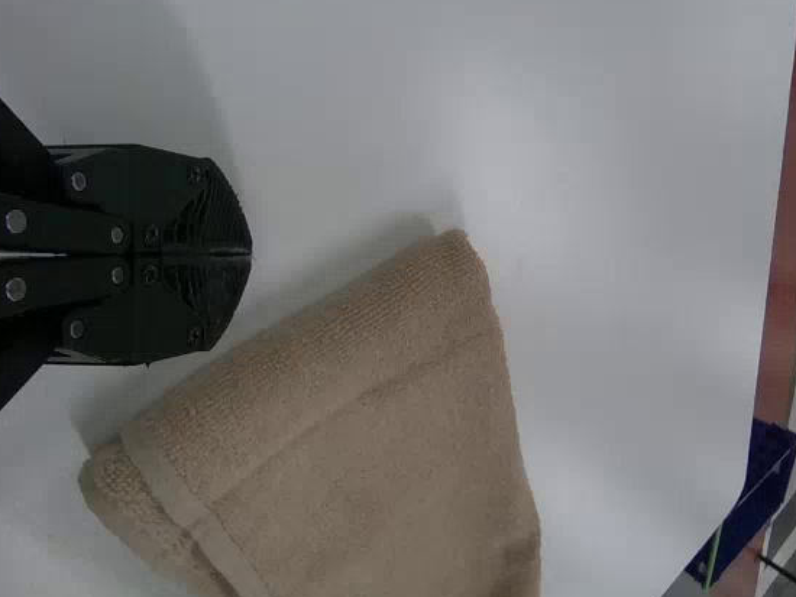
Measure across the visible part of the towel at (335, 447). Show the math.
Physical size ≈ 20.3 cm
Opposite edges: (84, 497), (514, 413)
Apparent size = sqrt((514 - 84)^2 + (497 - 413)^2) = 438 px
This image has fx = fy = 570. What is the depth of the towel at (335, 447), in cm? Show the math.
Depth = focal length * physical size / apparent size = 570 * 20.3 / 438 = 26.4 cm
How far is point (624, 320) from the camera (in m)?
0.42
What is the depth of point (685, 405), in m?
0.54
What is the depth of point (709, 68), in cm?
37.8
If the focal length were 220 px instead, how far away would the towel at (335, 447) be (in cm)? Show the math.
Depth = focal length * physical size / apparent size = 220 * 20.3 / 438 = 10.2 cm
